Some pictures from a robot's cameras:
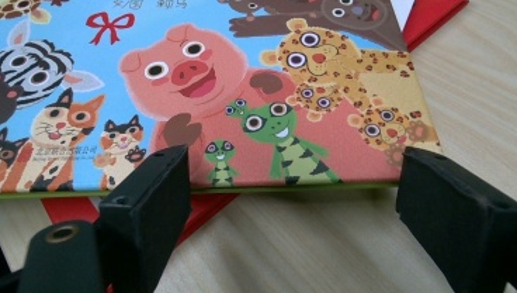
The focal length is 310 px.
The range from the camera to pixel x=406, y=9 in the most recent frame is 15.2 cm.
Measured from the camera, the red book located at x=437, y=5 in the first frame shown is 16.8 cm away.
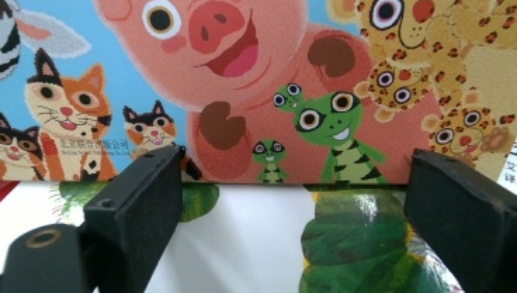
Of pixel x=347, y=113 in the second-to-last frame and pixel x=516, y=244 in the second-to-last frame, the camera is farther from pixel x=347, y=113 in the second-to-last frame.
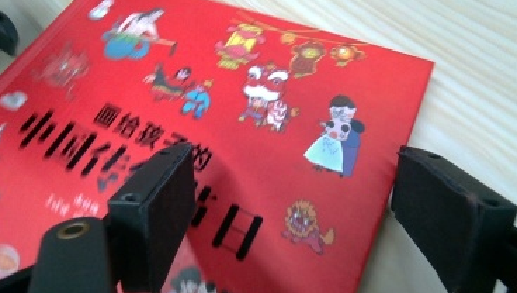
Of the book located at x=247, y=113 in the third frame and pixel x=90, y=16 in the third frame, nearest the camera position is the book located at x=247, y=113 in the third frame.
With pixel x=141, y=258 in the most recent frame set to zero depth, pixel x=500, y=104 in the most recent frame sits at 5.5 cm.
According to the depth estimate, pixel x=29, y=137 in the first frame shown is 10.0 cm from the camera.
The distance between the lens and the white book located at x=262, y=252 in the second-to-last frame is 10.3 cm.
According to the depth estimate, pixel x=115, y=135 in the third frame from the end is 9.9 cm from the camera.
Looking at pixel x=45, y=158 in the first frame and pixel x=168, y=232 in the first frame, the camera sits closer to pixel x=168, y=232 in the first frame.
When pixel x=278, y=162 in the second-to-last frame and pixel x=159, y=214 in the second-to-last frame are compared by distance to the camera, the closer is pixel x=159, y=214 in the second-to-last frame.
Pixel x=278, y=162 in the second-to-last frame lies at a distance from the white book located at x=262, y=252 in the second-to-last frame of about 3.1 cm.
